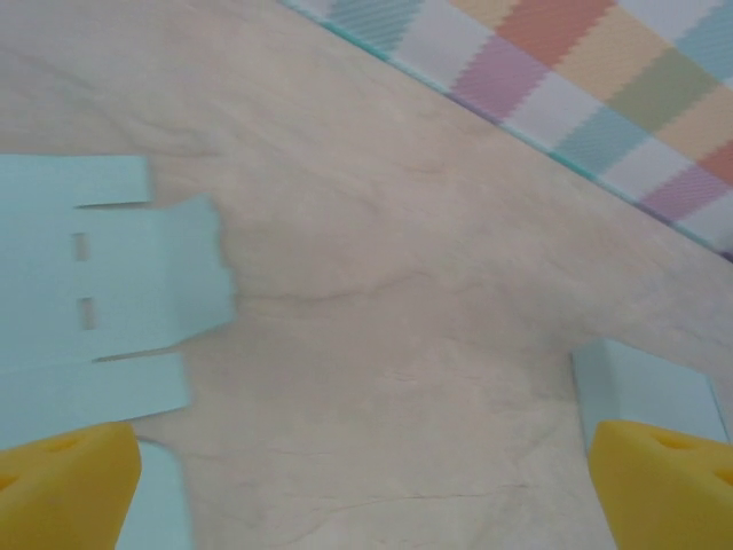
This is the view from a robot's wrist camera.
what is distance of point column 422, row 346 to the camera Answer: Around 36.2 cm.
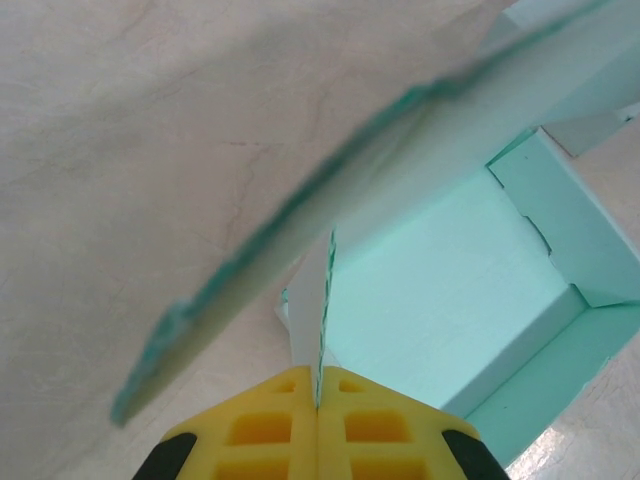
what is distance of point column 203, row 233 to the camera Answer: Around 21.1 cm.
